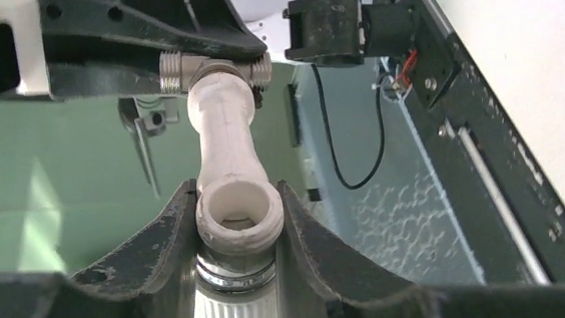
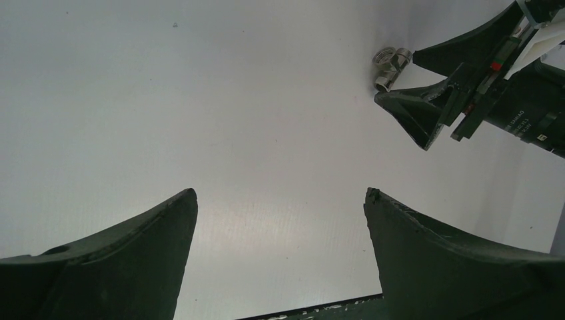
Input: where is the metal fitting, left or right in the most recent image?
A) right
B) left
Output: A)
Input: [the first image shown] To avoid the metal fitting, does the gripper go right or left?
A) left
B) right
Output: B)
